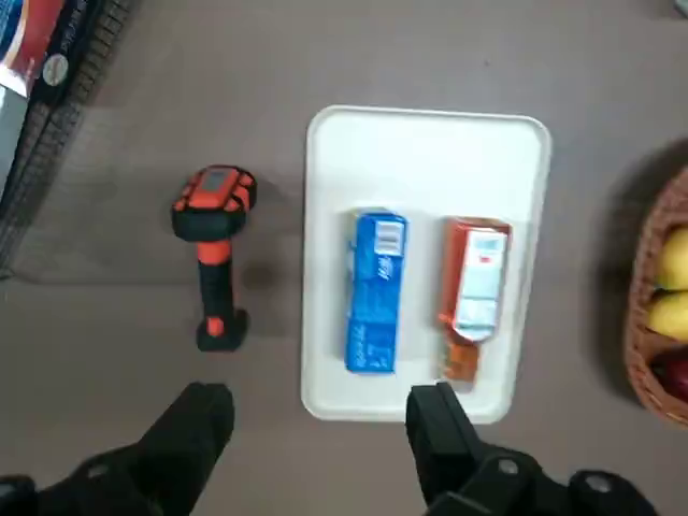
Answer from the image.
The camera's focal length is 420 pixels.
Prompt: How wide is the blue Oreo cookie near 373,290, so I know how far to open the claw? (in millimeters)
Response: roughly 54 millimeters

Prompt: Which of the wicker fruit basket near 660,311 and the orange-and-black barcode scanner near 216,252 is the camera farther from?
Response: the wicker fruit basket

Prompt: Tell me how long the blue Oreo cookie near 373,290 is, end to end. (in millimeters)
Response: roughly 183 millimeters

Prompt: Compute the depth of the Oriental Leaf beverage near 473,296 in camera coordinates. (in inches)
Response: roughly 17.3 inches

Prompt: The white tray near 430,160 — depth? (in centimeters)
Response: roughly 46.5 centimeters

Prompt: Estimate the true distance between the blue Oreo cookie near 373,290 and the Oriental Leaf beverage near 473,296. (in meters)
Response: roughly 0.106 meters

